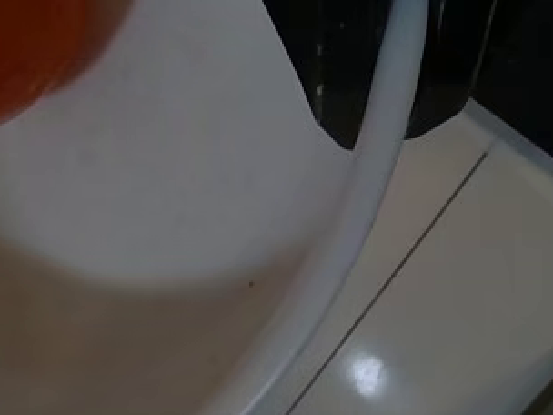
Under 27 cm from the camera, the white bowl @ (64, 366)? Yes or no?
Yes
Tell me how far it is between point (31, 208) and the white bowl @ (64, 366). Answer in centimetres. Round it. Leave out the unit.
4
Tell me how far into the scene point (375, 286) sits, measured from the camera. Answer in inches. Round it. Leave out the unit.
27
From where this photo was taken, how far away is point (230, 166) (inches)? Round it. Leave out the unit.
5
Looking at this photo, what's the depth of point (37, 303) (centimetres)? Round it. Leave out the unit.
14
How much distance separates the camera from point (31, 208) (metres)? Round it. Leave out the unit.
0.15
